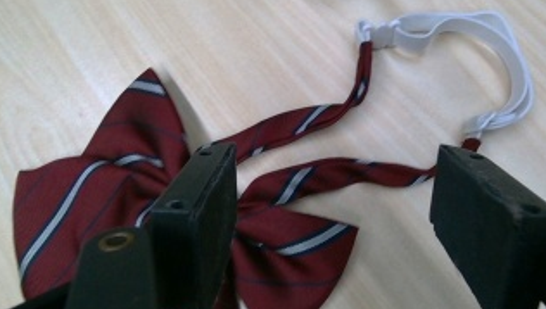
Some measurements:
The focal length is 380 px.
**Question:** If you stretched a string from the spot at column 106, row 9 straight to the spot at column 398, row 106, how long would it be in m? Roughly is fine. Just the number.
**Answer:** 0.16

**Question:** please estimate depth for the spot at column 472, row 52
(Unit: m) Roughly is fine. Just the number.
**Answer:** 0.17

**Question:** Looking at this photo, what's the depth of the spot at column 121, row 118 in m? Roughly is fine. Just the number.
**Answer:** 0.18

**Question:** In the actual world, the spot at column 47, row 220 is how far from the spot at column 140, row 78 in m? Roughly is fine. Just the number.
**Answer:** 0.07

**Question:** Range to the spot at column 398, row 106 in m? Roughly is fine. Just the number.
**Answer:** 0.17

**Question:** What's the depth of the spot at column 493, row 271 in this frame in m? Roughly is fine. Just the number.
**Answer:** 0.07

